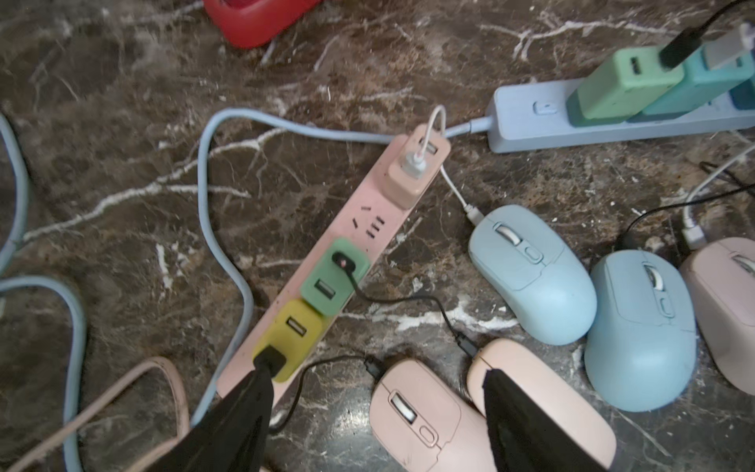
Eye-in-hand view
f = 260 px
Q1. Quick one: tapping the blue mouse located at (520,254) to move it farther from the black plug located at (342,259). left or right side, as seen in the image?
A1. Left

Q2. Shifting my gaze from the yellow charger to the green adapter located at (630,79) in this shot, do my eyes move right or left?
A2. Right

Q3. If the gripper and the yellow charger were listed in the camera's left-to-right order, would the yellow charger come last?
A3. No

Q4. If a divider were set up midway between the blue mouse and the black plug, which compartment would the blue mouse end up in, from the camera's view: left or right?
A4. Right

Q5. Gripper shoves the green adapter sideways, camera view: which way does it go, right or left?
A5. Right

